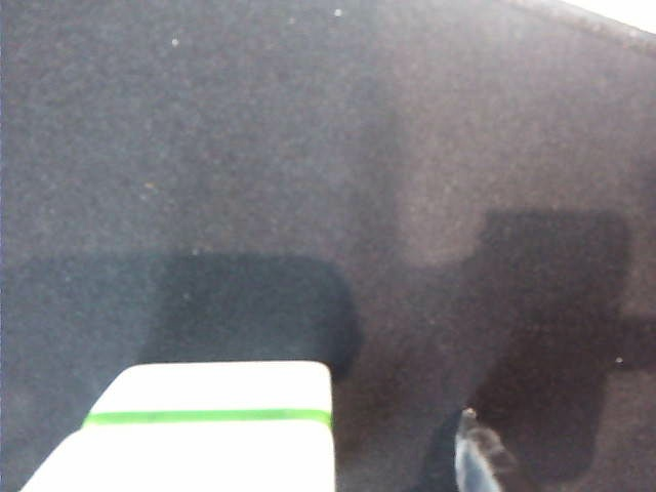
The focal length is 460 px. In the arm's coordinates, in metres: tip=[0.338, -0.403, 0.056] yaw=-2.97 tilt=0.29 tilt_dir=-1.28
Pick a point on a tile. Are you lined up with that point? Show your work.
Tile: at (205, 431)
Going straight down, the gripper lands at: (297, 404)
Gap right in the picture ≈ -0.011 m
Gap up in the picture ≈ 0.014 m, after correcting for the viewing angle (in raw pixels, the point is below the landing spot)
Picture right, in the arm's axes = (cos(yaw), sin(yaw)) = (cos(-2.97), sin(-2.97)) = (-0.985, -0.171)
Picture up, in the arm's axes = (-sin(yaw), cos(yaw)) = (0.171, -0.985)
Move = gap right × picture right + gap up × picture up = -0.011 × (-0.985, -0.171) + 0.014 × (0.171, -0.985) = (0.013, -0.012) m
New position = tip + move = (0.338, -0.403) + (0.013, -0.012) = (0.351, -0.415) m
Length of the move = √(0.013² + (-0.012)²) = 0.018 m
Lined up (within 0.02 m)? 0.018 < 0.02, so yes
